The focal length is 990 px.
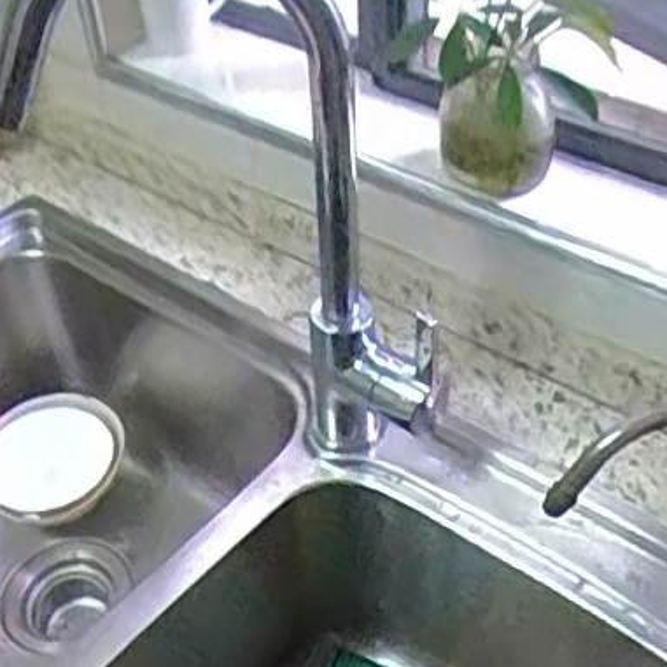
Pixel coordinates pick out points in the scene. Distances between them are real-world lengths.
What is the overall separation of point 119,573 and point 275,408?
21.1 centimetres

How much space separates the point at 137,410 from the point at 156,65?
32.1 cm

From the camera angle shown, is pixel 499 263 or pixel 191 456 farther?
pixel 191 456

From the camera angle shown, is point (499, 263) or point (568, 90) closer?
point (568, 90)

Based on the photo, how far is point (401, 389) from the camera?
23.99 inches

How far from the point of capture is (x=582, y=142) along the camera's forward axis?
69.6 cm

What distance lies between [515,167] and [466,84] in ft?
0.214

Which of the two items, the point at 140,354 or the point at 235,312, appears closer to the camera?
the point at 235,312

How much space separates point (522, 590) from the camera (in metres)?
0.612

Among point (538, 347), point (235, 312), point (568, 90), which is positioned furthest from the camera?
point (235, 312)

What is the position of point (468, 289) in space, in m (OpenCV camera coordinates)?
(0.097, -0.031, 0.713)

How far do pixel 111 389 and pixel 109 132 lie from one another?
24.6 centimetres

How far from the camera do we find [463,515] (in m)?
0.633

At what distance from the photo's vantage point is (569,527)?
0.617 metres

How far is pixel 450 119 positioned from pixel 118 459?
420 mm

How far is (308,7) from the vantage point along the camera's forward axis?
488 mm

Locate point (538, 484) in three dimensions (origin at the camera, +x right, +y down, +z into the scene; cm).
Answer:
(13.2, 9.7, 63.9)

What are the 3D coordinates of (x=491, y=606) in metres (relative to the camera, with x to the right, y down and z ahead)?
(0.102, 0.177, 0.644)

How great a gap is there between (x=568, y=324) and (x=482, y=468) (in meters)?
0.118

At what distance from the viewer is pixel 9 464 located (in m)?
0.859

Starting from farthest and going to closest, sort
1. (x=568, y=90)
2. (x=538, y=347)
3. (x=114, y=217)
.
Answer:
(x=114, y=217), (x=538, y=347), (x=568, y=90)

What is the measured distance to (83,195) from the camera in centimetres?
91.9

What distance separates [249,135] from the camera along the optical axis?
80.0 centimetres
